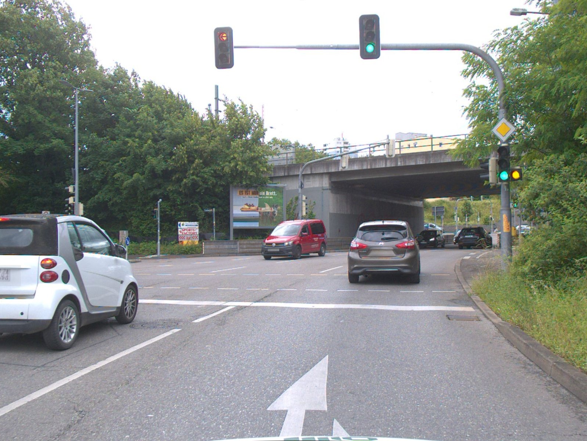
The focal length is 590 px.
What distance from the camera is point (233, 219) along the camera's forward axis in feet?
130

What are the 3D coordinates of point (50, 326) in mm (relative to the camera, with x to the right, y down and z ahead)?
(-2748, 1145, 6728)

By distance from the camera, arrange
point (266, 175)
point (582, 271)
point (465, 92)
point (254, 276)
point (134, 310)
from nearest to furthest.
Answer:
point (134, 310) < point (582, 271) < point (465, 92) < point (254, 276) < point (266, 175)

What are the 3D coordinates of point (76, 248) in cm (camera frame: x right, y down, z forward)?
(-268, 33, 735)

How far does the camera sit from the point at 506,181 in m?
13.7

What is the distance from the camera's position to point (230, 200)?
40.7 meters

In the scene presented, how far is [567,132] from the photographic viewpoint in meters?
13.8

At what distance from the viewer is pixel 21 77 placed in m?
41.1

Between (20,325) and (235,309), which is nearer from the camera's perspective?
(20,325)

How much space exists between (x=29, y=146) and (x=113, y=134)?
568 cm

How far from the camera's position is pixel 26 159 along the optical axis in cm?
4532

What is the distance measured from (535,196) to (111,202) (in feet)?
122

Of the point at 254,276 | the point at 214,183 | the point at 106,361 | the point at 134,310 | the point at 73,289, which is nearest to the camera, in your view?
the point at 106,361

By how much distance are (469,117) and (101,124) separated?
35.2 m

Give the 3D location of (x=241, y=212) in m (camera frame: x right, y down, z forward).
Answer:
(-3.52, -0.52, 39.76)

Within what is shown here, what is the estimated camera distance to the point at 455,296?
1183 cm

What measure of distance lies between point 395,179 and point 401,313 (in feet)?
117

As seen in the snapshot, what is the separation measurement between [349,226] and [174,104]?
16157mm

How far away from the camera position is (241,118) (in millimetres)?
41255

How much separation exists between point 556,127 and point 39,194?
41383 millimetres

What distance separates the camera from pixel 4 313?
264 inches

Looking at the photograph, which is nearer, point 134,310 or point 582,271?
point 134,310
